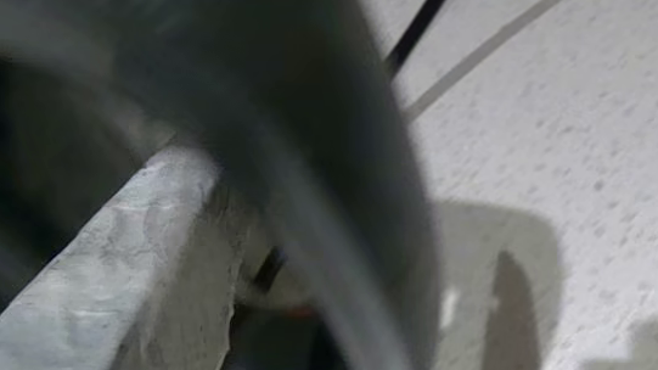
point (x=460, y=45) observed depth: 36 cm.
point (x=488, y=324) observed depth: 29 cm.
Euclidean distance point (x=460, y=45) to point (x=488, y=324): 14 cm.
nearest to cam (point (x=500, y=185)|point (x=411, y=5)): Point (x=500, y=185).
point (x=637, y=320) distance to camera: 28 cm.
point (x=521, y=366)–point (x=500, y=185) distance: 8 cm.
